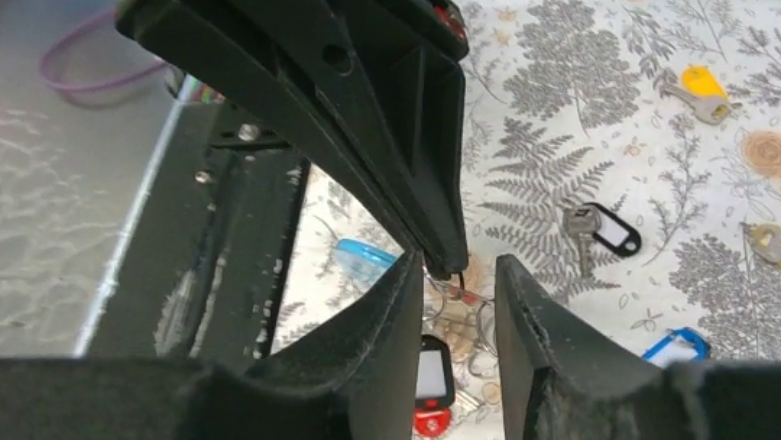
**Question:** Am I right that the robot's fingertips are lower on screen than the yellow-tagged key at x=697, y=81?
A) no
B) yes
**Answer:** B) yes

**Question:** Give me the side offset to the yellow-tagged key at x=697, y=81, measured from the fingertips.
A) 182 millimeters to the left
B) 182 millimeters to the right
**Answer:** B) 182 millimeters to the right

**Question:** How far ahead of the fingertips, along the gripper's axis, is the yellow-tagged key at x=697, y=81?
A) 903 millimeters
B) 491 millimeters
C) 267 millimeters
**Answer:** C) 267 millimeters

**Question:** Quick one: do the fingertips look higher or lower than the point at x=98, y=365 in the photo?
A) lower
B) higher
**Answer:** B) higher

